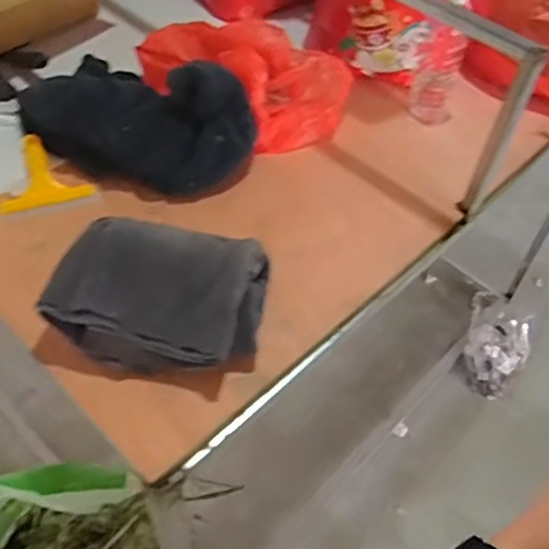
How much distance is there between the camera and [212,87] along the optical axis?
91.7 centimetres

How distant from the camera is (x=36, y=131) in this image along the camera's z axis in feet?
3.244

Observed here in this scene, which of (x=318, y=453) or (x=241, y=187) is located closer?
(x=241, y=187)

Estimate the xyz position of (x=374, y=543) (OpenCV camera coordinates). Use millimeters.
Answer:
(229, 612, 1453)

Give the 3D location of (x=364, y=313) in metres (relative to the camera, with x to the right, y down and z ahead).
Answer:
(0.120, 0.052, 0.846)

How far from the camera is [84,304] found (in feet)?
2.323

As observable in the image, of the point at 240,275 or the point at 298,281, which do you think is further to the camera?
the point at 298,281

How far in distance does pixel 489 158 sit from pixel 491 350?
645 millimetres

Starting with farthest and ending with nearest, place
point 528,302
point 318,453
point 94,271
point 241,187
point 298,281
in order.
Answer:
point 528,302
point 318,453
point 241,187
point 298,281
point 94,271

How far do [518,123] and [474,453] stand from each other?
2.832 ft

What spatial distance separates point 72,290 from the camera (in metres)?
0.706

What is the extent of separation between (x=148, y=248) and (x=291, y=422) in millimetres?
936

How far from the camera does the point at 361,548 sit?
1.442 meters

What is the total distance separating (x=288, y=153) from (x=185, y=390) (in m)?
0.446

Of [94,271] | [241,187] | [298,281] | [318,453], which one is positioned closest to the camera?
[94,271]

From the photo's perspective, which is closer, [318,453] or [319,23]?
[319,23]

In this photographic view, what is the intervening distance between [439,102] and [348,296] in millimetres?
439

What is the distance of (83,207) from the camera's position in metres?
0.888

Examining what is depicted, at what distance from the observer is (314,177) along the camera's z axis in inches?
38.98

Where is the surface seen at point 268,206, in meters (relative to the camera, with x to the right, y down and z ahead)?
(-0.009, -0.101, 0.940)

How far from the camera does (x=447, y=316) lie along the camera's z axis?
72.82 inches

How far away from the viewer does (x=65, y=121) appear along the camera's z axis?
90.8 cm

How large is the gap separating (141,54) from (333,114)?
0.340m
